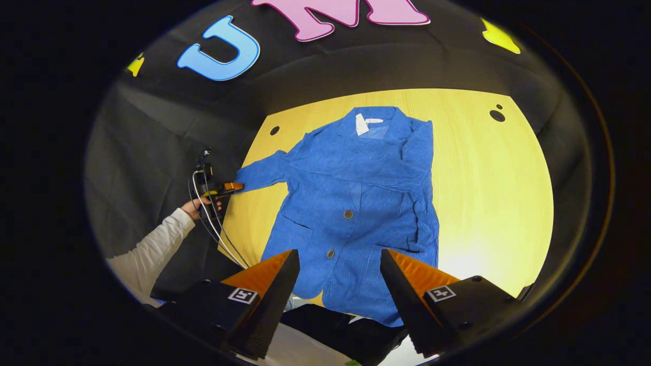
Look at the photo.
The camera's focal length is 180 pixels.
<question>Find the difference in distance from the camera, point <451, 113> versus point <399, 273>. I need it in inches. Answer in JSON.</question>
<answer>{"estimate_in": 10.7}</answer>
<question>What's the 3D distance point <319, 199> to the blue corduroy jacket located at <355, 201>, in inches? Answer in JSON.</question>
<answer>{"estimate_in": 4.0}</answer>
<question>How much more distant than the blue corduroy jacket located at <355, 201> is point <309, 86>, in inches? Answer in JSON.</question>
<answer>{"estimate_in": 6.1}</answer>
